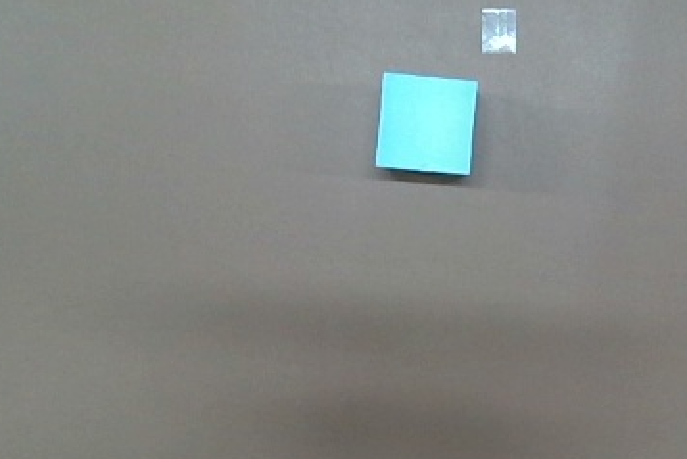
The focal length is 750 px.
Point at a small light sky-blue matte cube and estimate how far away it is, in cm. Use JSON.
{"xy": [425, 133], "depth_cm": 49.0}
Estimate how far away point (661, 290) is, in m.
0.553
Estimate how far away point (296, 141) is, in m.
0.537
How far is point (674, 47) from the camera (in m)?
0.521
